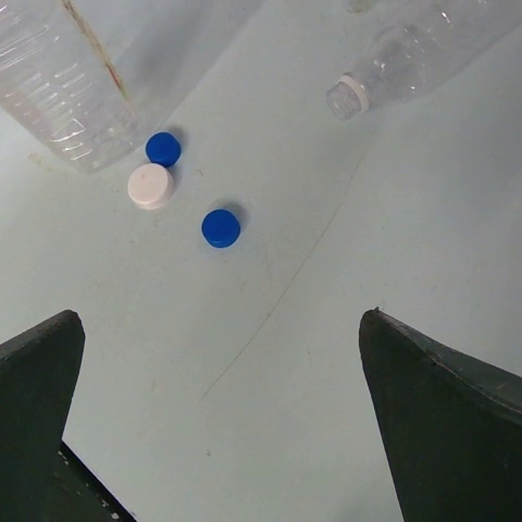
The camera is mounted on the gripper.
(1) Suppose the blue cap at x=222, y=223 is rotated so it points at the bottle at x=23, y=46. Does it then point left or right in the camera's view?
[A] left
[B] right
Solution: A
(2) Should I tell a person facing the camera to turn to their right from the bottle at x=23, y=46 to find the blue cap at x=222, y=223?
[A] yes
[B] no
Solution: B
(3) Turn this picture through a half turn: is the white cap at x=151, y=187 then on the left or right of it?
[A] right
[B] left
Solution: A
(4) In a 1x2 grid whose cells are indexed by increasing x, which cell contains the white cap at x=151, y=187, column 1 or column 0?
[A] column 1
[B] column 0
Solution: B
